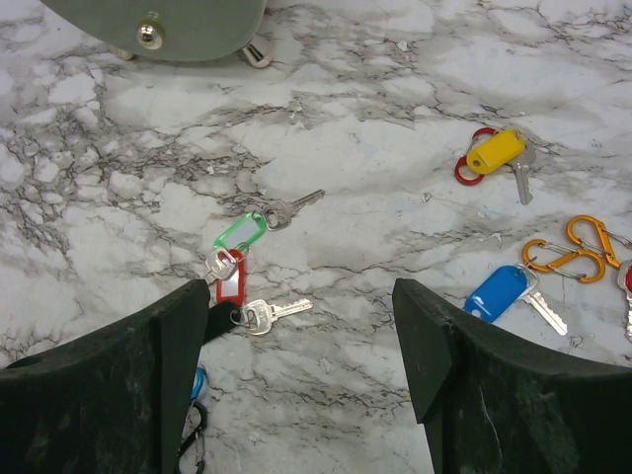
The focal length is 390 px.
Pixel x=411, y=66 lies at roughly 34 centimeters from the camera.
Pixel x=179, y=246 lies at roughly 32 centimeters from the camera.
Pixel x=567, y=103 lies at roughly 30 centimeters from the camera.
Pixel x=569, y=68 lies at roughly 31 centimeters from the camera.
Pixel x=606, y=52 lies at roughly 31 centimeters from the camera.
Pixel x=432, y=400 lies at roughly 10 centimeters from the camera.
